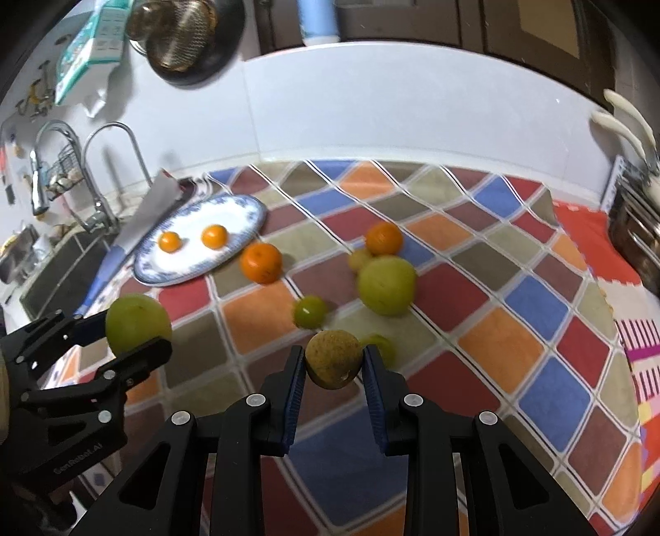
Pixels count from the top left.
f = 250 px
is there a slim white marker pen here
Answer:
Nope.
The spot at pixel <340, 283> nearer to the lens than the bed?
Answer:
I can't see the bed here.
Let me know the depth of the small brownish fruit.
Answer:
I'd say 4.4 inches.
